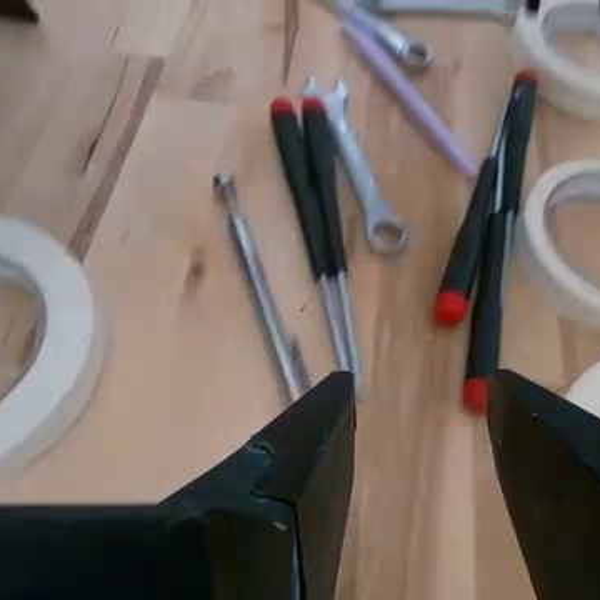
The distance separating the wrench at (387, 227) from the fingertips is 17 cm.
